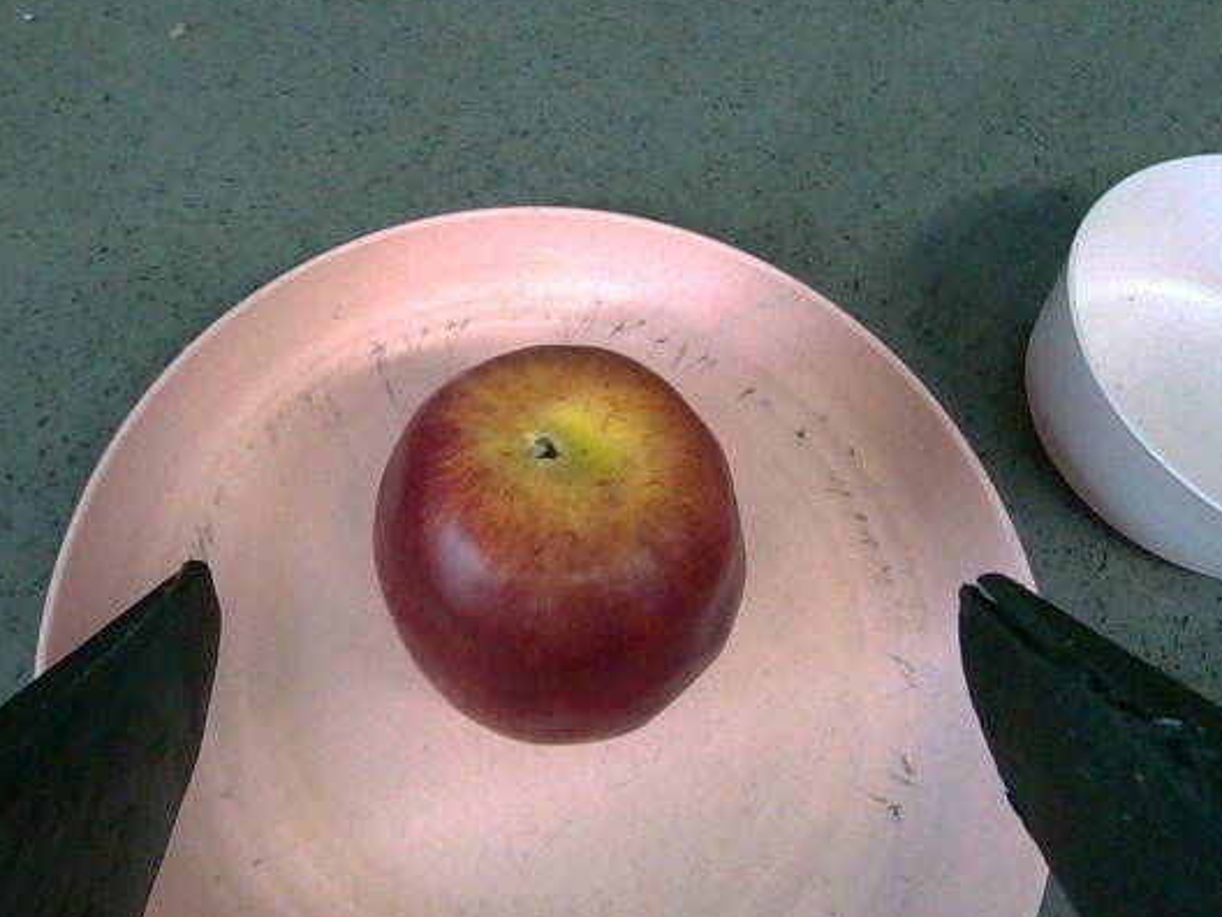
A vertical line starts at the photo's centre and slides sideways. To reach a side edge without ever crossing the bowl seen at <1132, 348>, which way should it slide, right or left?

Left

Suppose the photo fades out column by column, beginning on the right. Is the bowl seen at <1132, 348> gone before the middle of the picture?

Yes

